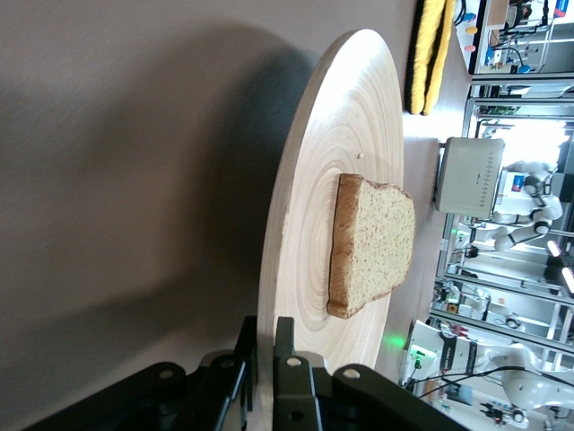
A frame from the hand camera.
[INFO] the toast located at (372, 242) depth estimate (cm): 30
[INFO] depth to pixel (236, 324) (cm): 24
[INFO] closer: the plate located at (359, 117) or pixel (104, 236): pixel (104, 236)
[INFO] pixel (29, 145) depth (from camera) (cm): 11
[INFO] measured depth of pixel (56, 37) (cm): 12
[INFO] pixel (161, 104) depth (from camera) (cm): 16
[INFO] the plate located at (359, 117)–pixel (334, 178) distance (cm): 5
